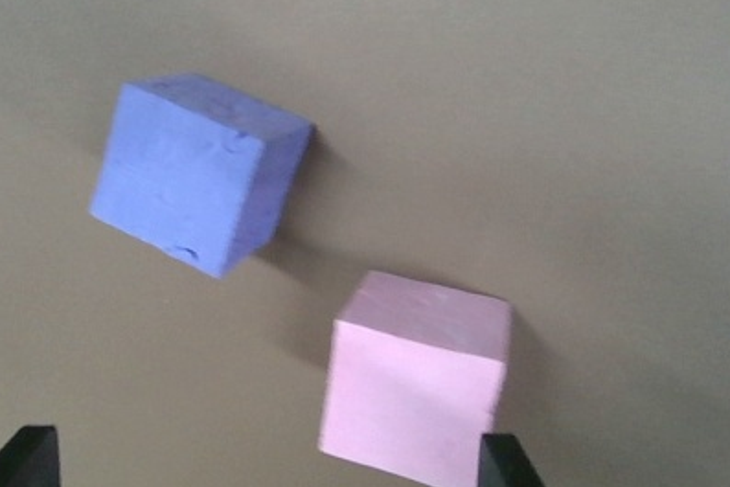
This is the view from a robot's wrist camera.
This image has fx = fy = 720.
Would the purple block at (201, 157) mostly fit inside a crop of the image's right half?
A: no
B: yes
A
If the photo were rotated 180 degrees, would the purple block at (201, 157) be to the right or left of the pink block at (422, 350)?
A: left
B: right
B
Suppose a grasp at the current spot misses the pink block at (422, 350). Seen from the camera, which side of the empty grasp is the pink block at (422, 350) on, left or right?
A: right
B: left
A
